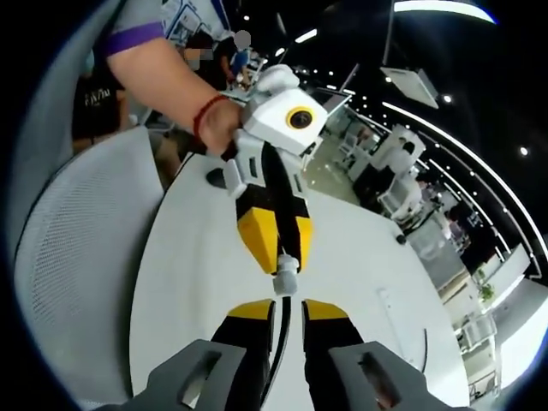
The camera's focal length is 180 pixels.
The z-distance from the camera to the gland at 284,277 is 12.3 cm.
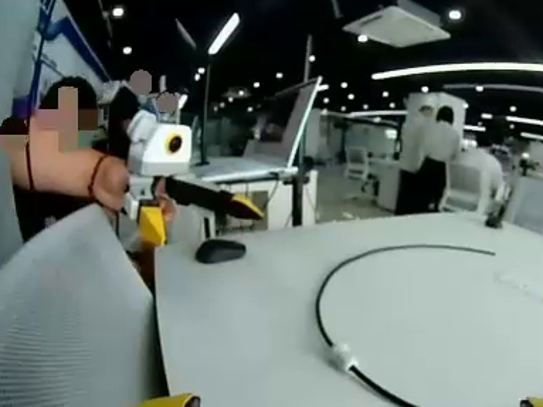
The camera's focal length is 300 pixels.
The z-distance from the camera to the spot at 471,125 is 445.8 cm.
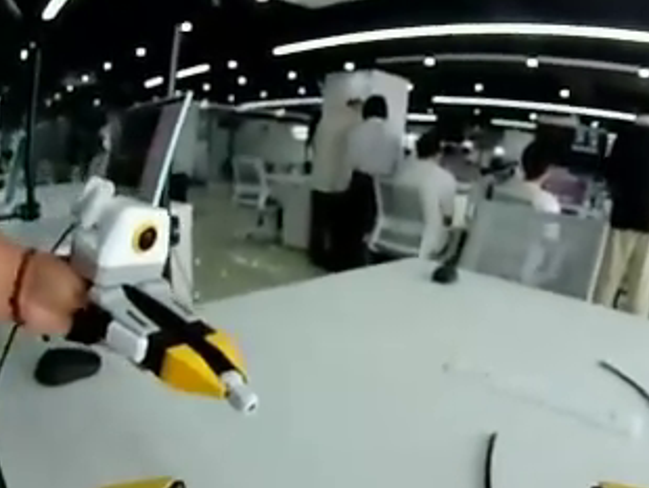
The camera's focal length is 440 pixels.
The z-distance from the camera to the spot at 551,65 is 480.0 cm.
